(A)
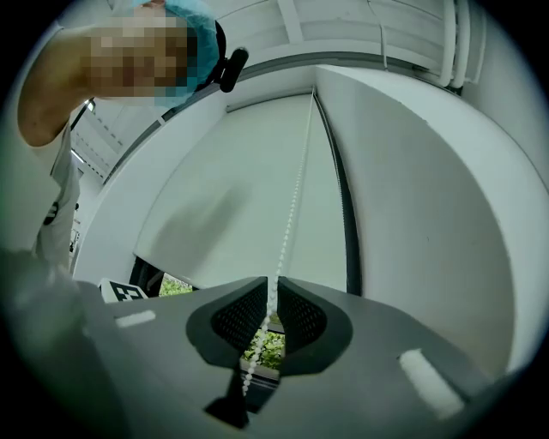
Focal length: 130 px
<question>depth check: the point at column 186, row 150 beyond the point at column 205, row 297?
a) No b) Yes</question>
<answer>b</answer>
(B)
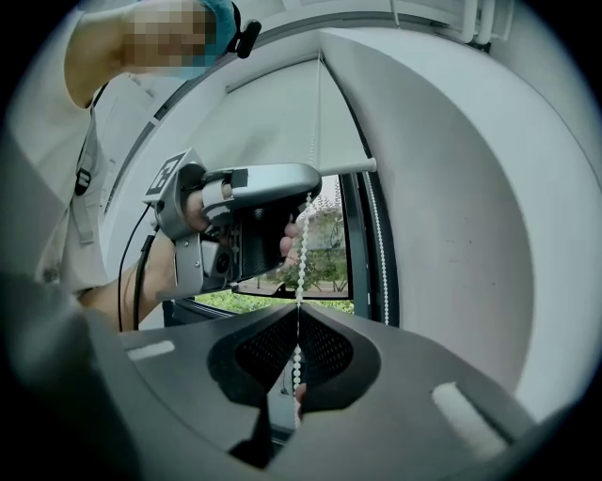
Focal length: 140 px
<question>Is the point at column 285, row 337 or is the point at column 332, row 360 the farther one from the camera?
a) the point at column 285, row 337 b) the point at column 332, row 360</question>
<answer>a</answer>
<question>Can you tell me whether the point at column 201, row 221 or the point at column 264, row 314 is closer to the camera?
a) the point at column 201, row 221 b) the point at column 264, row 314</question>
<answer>b</answer>
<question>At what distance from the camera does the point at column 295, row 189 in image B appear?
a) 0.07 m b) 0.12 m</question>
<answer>b</answer>
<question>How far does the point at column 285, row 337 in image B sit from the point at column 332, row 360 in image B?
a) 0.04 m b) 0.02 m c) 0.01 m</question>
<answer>a</answer>
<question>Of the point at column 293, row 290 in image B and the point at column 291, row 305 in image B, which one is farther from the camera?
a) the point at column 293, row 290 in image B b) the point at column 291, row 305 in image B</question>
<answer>a</answer>
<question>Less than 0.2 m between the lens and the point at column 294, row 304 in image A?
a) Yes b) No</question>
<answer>a</answer>
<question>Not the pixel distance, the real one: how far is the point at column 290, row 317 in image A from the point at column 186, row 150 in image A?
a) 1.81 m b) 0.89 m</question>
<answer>b</answer>
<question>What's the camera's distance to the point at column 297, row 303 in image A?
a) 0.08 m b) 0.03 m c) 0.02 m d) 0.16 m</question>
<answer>a</answer>
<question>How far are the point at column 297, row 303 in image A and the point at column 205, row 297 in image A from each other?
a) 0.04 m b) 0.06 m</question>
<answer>b</answer>
